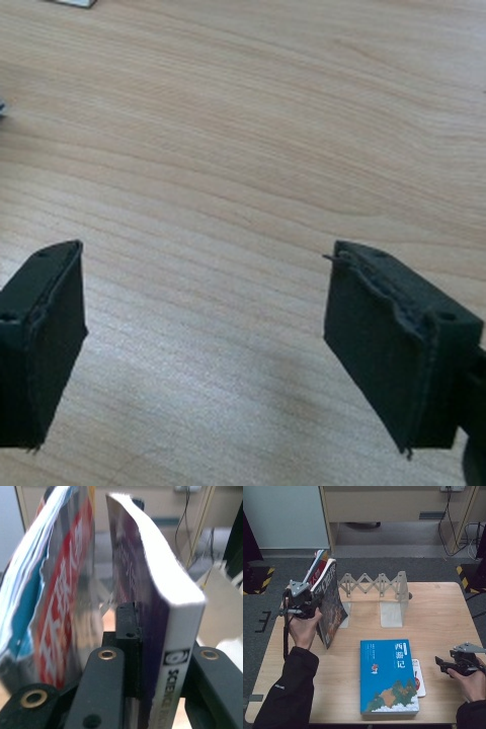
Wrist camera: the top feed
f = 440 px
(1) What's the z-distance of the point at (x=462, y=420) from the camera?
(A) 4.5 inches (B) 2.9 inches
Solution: (B) 2.9 inches
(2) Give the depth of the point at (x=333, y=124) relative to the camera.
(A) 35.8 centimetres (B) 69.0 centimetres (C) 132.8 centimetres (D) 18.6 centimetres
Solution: (D) 18.6 centimetres
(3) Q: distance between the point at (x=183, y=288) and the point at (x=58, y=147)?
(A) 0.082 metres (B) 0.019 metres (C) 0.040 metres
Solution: (A) 0.082 metres
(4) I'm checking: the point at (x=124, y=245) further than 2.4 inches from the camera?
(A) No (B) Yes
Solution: (B) Yes
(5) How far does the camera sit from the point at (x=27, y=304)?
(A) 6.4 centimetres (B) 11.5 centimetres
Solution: (A) 6.4 centimetres
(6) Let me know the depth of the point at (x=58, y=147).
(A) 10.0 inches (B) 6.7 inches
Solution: (B) 6.7 inches
